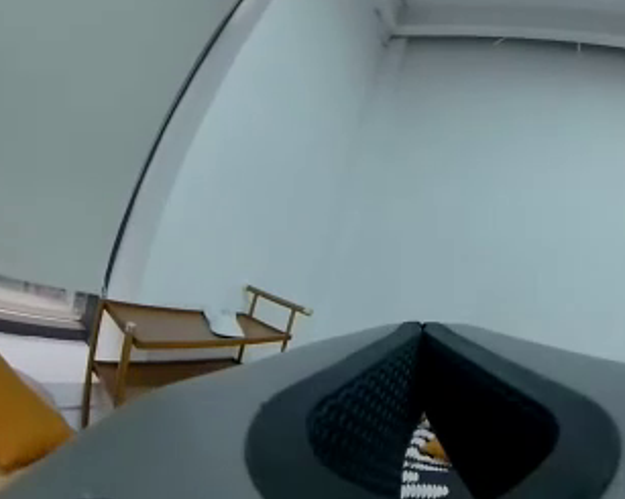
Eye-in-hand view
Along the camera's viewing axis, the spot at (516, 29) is 137 centimeters out.
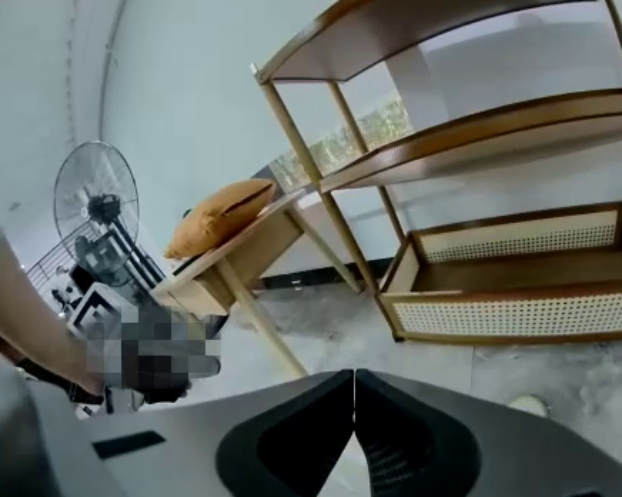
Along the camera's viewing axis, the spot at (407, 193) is 57 centimeters out.
